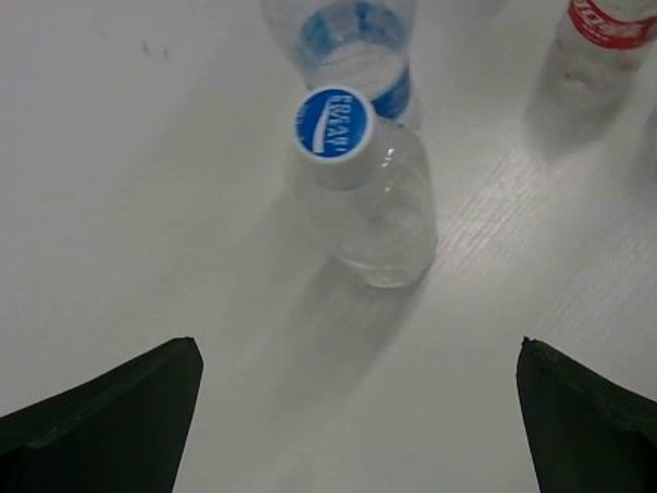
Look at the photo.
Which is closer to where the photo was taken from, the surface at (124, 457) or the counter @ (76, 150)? The surface at (124, 457).
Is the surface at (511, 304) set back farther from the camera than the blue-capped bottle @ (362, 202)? Yes.
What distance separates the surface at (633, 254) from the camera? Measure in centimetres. Approx. 36.5 centimeters.
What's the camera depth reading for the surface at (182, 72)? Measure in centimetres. Approx. 45.2 centimeters.
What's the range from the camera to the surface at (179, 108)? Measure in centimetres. Approx. 44.6 centimeters.
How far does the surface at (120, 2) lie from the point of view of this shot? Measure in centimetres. Approx. 47.5 centimeters.
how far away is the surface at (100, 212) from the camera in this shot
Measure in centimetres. Approx. 44.1 centimeters.
